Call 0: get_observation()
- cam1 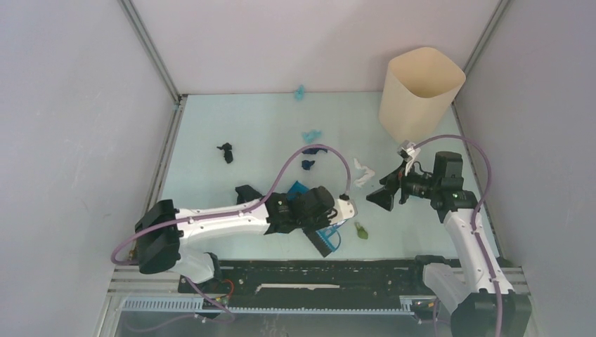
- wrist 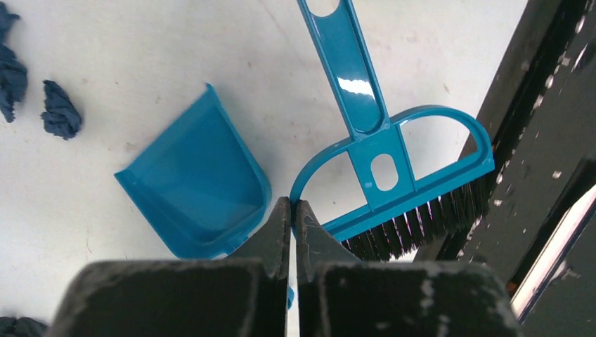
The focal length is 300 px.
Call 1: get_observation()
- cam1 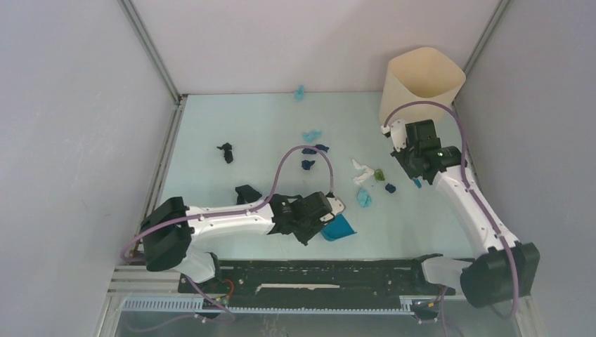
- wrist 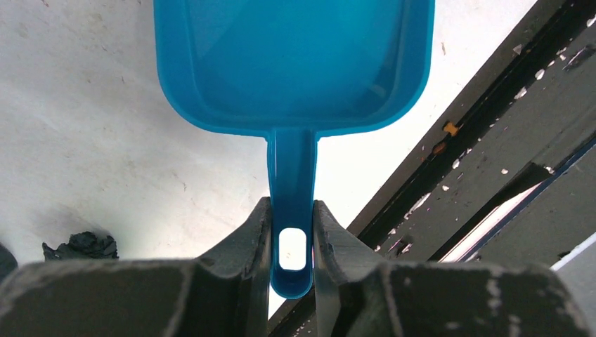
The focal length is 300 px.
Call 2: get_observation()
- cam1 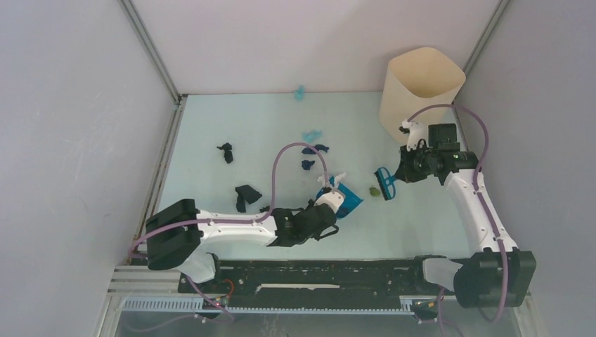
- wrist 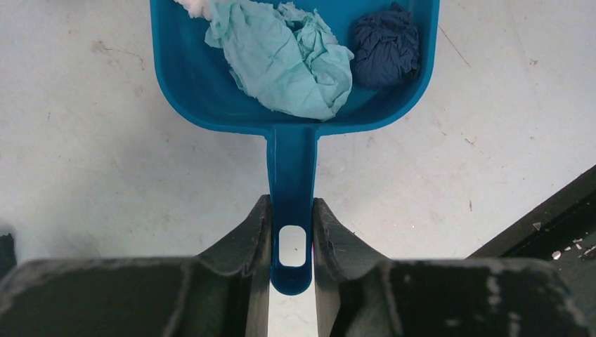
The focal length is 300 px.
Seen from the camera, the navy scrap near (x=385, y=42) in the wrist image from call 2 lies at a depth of 0.128 m.
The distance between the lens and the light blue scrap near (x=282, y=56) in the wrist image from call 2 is 0.120 m.
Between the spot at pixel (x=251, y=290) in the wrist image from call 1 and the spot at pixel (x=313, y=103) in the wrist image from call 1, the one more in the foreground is the spot at pixel (x=251, y=290) in the wrist image from call 1.
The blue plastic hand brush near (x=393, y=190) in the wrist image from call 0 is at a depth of 0.149 m.
